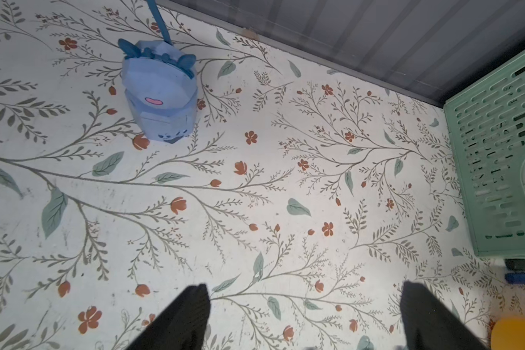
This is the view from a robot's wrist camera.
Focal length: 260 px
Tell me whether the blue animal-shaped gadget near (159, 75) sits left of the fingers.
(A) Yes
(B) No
(A)
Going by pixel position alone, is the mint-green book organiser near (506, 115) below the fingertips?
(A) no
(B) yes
(A)
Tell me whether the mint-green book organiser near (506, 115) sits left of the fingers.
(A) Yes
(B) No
(B)
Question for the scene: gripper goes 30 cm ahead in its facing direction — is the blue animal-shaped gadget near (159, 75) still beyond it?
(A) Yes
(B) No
(B)
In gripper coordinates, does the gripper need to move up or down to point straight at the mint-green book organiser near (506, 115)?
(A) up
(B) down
(B)
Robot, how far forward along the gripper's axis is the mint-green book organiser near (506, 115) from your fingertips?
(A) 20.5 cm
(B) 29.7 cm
(B)
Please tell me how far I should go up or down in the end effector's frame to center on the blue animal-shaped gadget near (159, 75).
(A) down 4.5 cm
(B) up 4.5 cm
(B)
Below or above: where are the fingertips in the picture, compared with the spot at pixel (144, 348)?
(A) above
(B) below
(A)
